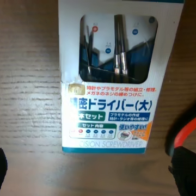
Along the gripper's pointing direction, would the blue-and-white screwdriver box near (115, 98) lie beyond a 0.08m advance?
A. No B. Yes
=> A. No
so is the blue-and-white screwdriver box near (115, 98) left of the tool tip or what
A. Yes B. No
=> B. No
